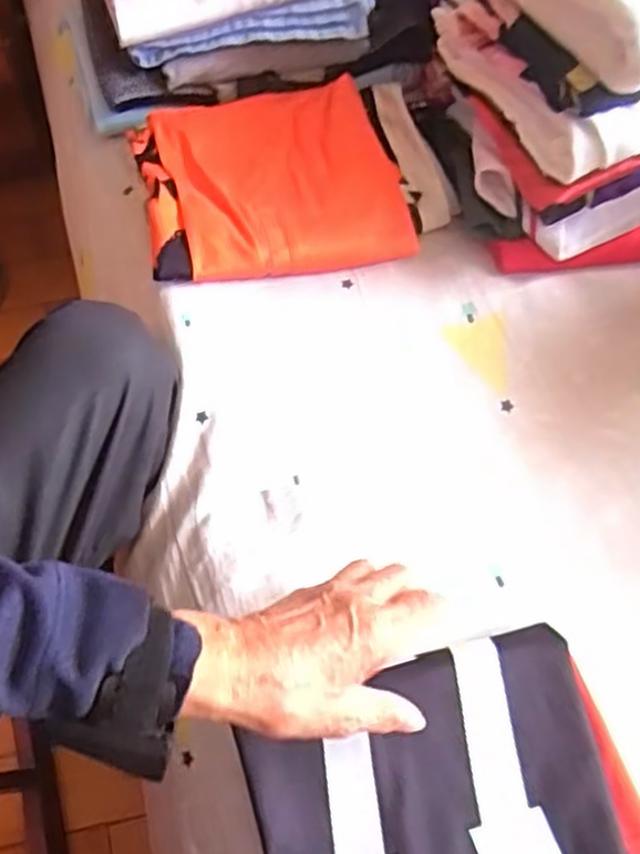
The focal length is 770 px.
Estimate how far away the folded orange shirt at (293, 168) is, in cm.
68.2
